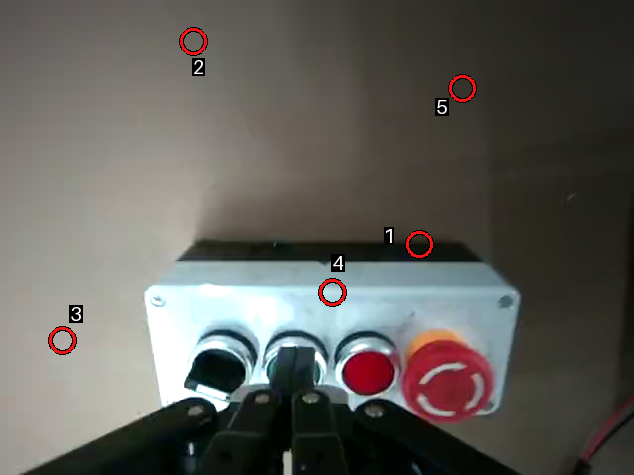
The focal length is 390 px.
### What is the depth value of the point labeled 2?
The point labeled 2 sits about 0.198 meters away.

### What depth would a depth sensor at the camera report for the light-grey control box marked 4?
Its depth is about 0.172 meters.

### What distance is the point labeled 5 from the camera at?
0.205 meters.

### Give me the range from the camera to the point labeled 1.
0.230 meters, roughly.

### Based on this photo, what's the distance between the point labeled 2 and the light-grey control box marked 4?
Approximately 0.148 meters.

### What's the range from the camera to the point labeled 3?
About 0.256 meters from the camera.

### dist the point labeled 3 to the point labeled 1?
Best guess: 0.243 meters.

